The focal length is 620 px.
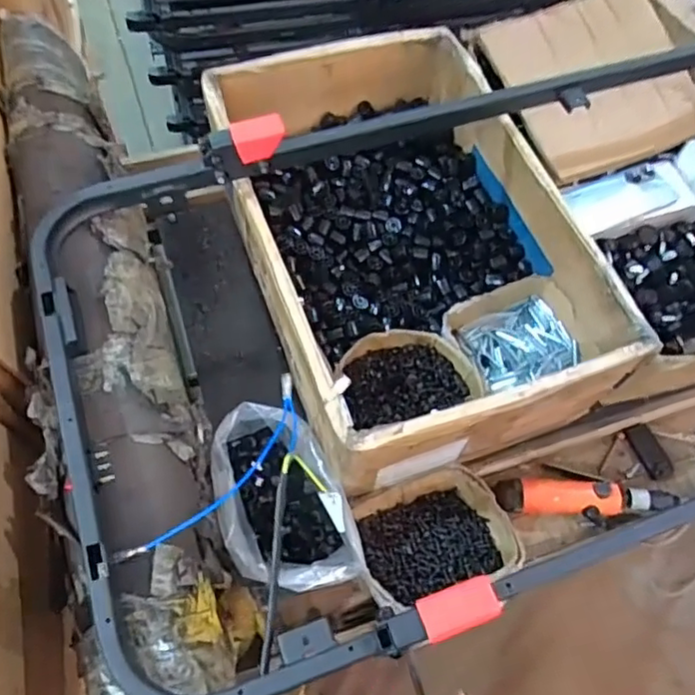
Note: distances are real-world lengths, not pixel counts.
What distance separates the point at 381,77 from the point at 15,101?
464mm

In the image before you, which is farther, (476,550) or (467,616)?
(476,550)

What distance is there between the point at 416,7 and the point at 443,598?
4.460ft

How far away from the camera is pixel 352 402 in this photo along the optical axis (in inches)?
27.93

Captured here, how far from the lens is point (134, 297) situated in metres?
0.610

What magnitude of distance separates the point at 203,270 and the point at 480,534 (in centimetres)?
49.4

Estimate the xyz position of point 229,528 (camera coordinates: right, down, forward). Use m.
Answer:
(-0.114, 0.175, 0.597)

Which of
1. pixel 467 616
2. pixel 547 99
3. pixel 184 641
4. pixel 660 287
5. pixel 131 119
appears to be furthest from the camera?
pixel 131 119

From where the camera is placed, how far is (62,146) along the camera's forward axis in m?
0.675

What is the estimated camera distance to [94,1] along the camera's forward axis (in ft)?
6.825

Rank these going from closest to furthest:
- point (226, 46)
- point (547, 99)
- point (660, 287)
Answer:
point (547, 99) < point (660, 287) < point (226, 46)

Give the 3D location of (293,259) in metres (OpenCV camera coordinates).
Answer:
(-0.070, -0.113, 0.790)

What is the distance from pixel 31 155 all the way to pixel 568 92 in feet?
2.024

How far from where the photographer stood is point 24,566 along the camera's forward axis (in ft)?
1.817

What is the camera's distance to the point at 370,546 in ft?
2.199

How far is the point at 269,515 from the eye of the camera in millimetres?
671

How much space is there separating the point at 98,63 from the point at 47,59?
52.53 inches

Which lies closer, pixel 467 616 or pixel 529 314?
pixel 467 616

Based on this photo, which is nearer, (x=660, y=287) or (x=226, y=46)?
(x=660, y=287)

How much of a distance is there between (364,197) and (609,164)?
349mm

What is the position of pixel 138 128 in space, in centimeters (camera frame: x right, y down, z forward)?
(-63.6, -66.7, 187.9)

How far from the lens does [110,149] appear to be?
2.319 feet

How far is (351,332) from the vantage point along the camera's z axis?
2.508 ft
